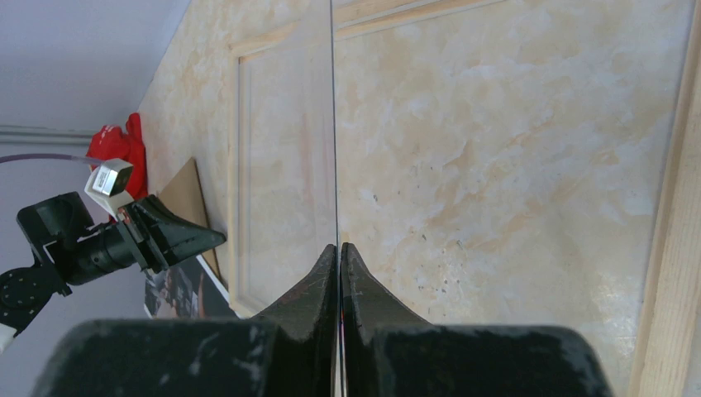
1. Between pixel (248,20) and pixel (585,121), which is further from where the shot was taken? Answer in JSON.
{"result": "pixel (248,20)"}
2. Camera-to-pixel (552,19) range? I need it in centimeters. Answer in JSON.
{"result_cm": 20.4}
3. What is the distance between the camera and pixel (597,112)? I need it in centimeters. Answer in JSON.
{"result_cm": 19.2}
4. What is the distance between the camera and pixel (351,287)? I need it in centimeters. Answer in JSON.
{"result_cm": 9.6}
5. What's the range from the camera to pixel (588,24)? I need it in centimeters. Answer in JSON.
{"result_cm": 19.2}
